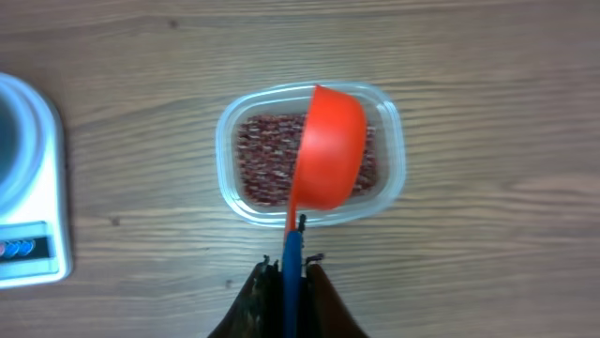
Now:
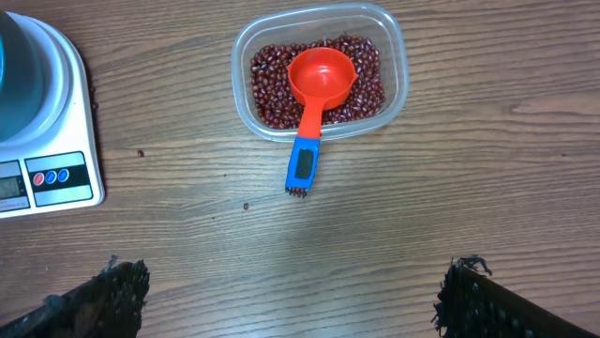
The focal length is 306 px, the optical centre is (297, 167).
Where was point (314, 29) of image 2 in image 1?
[307, 103]
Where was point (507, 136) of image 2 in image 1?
[507, 214]
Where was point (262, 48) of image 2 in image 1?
[251, 118]
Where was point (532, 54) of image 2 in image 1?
[530, 130]
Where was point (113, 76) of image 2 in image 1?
[92, 137]
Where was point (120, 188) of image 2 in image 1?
[90, 259]
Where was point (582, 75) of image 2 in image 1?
[581, 153]
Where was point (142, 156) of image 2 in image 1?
[117, 225]
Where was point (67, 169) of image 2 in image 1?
[32, 239]
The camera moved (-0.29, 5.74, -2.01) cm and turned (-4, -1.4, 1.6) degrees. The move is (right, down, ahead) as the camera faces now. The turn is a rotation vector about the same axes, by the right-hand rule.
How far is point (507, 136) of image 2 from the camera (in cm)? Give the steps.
Match in image 1: (507, 214)
Lens distortion: small
Without the rotation = (507, 214) rotated by (4, 1.4, -1.6) degrees = (517, 187)
Disparity in y = 187 - 136 = 51 px
Pixels from centre = 187 - 167 = 20 px
Depth = (focal length * move down - pixels from centre * move ahead) / disparity = (306 * 5.74 - 20 * (-2.01)) / 51 = (1756.44 - (-40.2)) / 51 = 1796.64 / 51 = 35.2 cm
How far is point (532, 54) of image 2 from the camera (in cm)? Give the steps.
Match in image 1: (530, 130)
Lens distortion: small
Without the rotation = (530, 130) rotated by (4, 1.4, -1.6) degrees = (543, 100)
Disparity in y = 100 - 54 = 46 px
Pixels from centre = 100 - 167 = -67 px
Depth = (focal length * move down - pixels from centre * move ahead) / disparity = (306 * 5.74 - (-67) * (-2.01)) / 46 = (1756.44 - 134.67) / 46 = 1621.77 / 46 = 35.3 cm
